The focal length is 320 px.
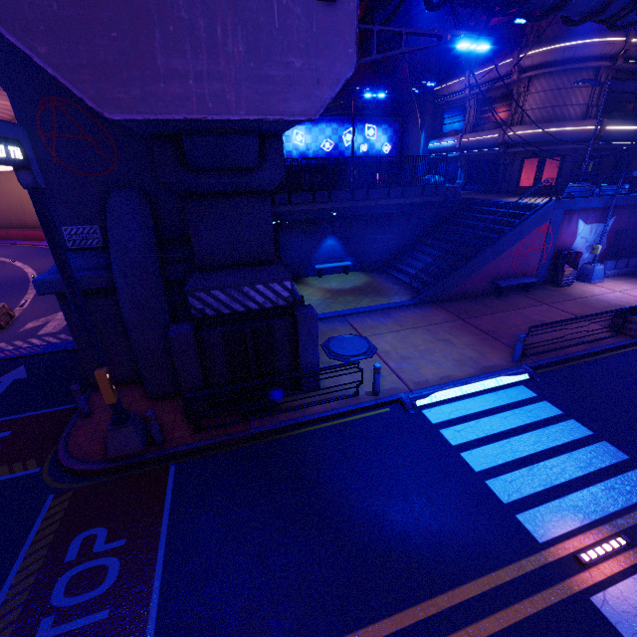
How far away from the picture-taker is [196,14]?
440cm

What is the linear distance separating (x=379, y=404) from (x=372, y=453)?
1786 mm

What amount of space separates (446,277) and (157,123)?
14.5 meters

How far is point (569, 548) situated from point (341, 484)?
14.5ft

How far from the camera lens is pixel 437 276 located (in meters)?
16.4

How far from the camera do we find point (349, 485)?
7.32 metres

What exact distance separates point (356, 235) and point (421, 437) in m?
15.0

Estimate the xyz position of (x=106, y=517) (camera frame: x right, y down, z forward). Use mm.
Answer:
(-4543, 4245, 6809)

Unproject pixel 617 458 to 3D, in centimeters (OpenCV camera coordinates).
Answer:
(729, 341, 776)

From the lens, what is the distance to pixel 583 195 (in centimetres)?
1789

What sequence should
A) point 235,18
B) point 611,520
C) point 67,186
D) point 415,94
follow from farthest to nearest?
1. point 415,94
2. point 67,186
3. point 611,520
4. point 235,18

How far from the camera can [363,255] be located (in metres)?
21.5

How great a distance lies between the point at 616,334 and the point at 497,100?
22602mm

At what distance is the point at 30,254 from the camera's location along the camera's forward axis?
31.8m

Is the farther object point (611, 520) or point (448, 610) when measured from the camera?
point (611, 520)

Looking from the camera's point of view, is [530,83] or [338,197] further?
[530,83]

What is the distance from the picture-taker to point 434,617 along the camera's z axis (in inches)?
201

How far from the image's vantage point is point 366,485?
730 cm

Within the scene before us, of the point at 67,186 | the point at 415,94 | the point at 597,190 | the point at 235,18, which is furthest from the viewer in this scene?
the point at 415,94

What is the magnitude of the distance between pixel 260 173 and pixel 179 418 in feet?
23.3

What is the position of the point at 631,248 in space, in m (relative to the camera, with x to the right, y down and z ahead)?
(18.95, -4.25, 19.28)

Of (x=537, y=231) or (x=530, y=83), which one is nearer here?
(x=537, y=231)

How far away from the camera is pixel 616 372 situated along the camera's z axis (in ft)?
35.8
